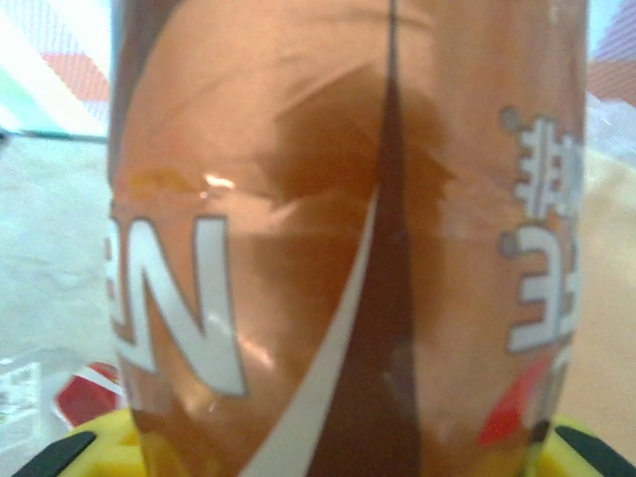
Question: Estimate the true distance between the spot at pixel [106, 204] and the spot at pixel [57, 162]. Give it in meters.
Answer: About 0.156m.

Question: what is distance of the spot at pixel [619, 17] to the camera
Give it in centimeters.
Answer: About 35.5cm.

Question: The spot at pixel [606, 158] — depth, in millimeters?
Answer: About 197mm.

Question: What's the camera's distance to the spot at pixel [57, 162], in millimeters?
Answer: About 678mm.

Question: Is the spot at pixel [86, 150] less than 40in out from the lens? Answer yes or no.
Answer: Yes.

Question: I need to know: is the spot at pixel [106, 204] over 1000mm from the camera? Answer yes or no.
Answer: No.

